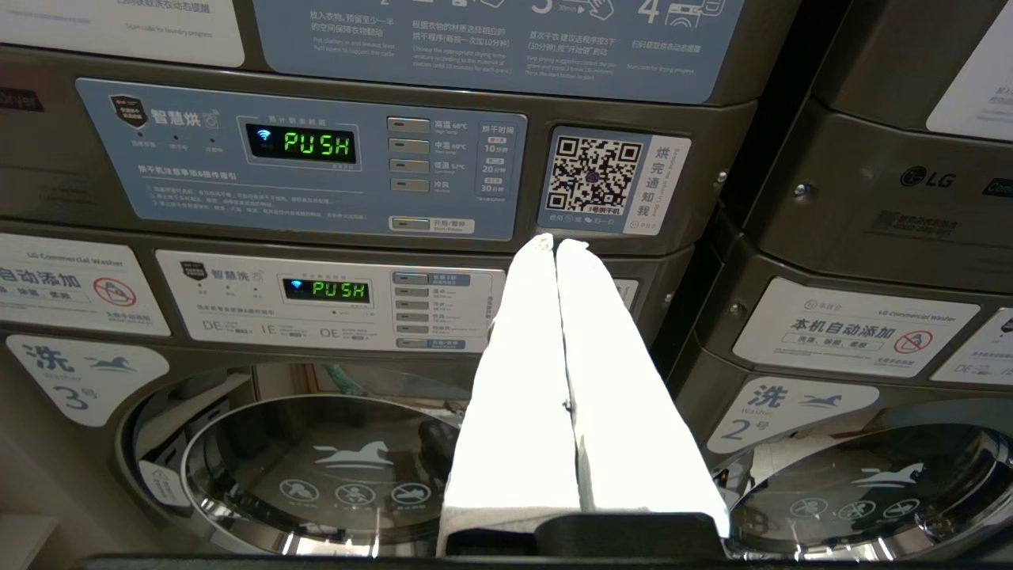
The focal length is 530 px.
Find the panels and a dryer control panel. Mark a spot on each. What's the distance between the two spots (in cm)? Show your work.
Panels: at (359, 190), depth ≈ 37.3 cm
Dryer control panel: at (301, 157), depth ≈ 35.5 cm
Gap in the image plane ≈ 4.0 cm
Depth gap = 37.3 − 35.5 = 1.8 cm
Total distance = √(gap in the image plane² + depth gap²) = √(4.0² + 1.8²) = 4.4 cm
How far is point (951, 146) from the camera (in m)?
0.370
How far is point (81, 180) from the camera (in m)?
0.369
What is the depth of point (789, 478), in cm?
72.0
